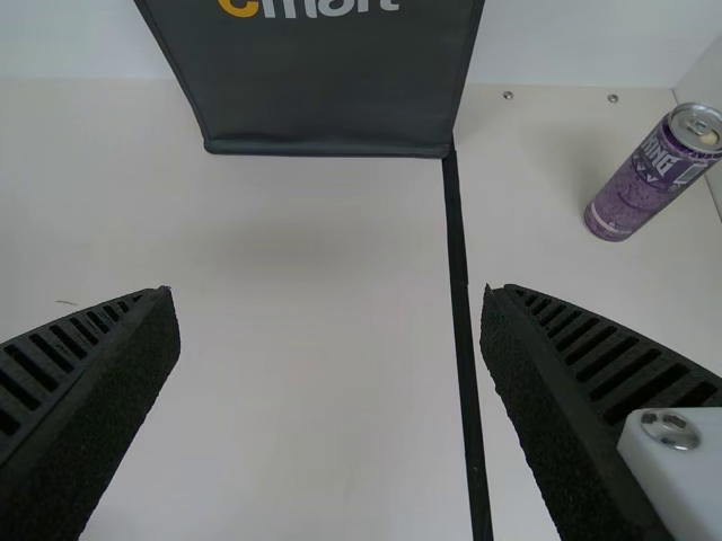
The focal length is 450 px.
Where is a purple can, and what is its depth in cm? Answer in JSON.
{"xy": [683, 147], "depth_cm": 36.2}
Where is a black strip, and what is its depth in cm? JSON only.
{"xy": [480, 506], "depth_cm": 38.1}
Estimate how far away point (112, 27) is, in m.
0.53
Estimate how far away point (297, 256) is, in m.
0.48
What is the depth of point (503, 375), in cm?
10.0
